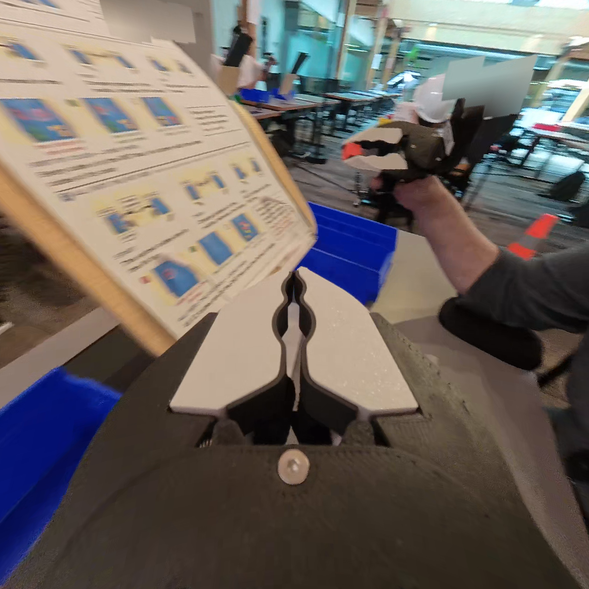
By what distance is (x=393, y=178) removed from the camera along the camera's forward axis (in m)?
0.388

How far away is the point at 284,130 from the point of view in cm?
401.8

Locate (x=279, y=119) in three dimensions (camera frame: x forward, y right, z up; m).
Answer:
(3.147, -0.187, 2.187)

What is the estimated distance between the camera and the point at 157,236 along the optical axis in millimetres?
223

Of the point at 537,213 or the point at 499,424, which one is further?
the point at 537,213

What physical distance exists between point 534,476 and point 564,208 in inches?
206.39

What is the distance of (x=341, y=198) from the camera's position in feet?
9.899

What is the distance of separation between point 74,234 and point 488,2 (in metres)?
8.236

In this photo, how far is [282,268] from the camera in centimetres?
32.9

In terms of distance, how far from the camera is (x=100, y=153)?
206 mm

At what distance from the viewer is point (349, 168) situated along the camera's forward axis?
159.11 inches

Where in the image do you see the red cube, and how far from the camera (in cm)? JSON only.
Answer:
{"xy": [351, 150], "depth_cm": 38.0}

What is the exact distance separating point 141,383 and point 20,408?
28.9cm

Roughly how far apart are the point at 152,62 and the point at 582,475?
0.716 metres

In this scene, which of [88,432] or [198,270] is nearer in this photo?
[198,270]

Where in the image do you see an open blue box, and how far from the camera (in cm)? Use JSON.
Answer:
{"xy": [351, 248], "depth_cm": 68.3}

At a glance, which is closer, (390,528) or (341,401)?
(390,528)

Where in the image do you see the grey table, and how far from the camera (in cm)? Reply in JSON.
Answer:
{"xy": [413, 284], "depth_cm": 62.8}

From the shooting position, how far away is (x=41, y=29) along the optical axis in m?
0.215

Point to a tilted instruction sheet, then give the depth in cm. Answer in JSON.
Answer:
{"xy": [128, 173], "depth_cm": 21.9}

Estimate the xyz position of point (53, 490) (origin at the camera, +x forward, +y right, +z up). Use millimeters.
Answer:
(270, -253, -206)
